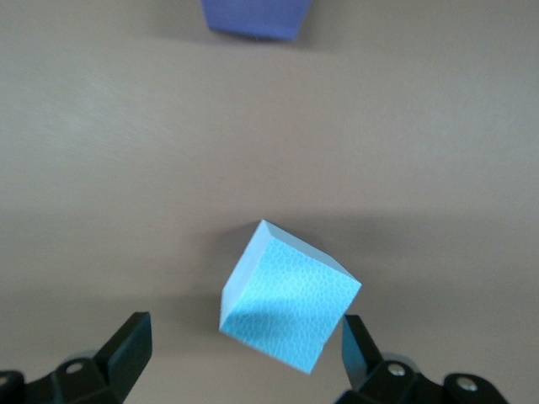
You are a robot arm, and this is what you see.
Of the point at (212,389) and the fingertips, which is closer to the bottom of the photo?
the point at (212,389)
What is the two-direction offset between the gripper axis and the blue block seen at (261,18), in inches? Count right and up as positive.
(0.2, 6.4)
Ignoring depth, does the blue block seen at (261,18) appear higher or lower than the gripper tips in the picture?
higher
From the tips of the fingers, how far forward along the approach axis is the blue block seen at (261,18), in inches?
1.8
